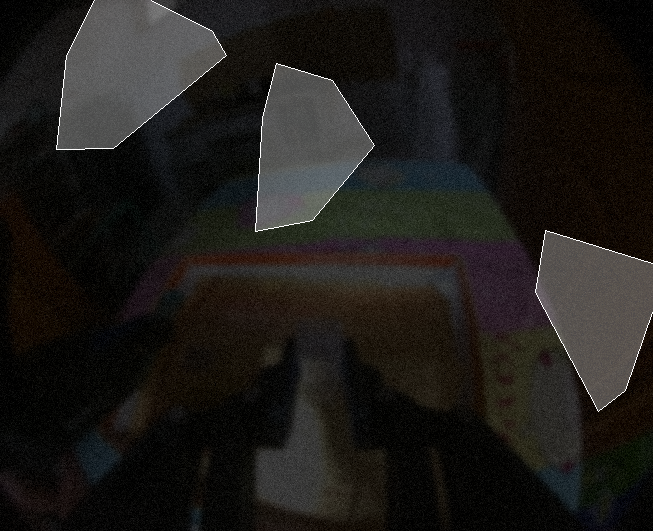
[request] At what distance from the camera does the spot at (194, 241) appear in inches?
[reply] It's roughly 14.0 inches from the lens.
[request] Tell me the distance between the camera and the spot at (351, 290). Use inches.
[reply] 9.2 inches or so.
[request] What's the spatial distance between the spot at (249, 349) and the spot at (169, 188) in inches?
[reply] They're about 113.6 inches apart.
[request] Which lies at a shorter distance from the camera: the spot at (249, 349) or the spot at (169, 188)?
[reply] The spot at (249, 349), by the look of it.
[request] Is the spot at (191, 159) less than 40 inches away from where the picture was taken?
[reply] no
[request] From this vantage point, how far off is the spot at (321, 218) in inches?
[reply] Roughly 12.9 inches.
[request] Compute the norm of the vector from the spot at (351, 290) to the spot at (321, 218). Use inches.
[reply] Best guess: 5.2 inches.
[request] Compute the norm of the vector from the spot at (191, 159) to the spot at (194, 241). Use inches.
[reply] roughly 64.7 inches
